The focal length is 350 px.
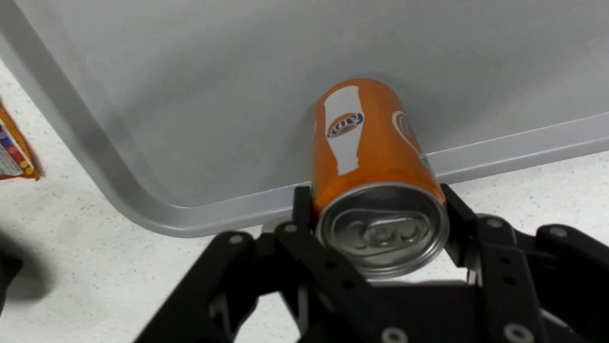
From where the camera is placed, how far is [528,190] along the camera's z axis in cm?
27.8

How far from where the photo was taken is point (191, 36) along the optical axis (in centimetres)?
21.5

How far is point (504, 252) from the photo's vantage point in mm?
96

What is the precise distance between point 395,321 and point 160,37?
212 mm

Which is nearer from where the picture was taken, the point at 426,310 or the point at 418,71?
the point at 426,310

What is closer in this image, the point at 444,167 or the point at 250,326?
the point at 444,167

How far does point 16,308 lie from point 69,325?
5.5cm

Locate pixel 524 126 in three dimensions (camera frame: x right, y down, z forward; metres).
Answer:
(0.151, -0.029, 0.242)

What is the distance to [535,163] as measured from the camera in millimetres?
243

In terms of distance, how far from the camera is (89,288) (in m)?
0.353

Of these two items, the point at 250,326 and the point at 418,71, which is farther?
the point at 250,326

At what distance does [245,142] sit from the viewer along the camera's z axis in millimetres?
253

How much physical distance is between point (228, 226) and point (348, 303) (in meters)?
0.215

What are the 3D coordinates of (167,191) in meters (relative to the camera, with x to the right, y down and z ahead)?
(-0.113, 0.019, 0.280)

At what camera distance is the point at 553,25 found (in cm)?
20.7

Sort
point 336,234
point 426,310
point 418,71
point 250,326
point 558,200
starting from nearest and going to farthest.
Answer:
point 426,310 → point 336,234 → point 418,71 → point 558,200 → point 250,326

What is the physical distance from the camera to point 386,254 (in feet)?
0.494

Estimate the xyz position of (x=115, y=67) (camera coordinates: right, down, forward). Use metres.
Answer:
(-0.125, -0.065, 0.226)

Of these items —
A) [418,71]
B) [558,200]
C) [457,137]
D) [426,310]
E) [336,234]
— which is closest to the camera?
[426,310]

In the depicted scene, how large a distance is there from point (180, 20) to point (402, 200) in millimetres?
169

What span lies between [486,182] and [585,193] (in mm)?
82

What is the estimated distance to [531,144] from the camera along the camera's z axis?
24.2 cm

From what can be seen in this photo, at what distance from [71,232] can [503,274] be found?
344 mm
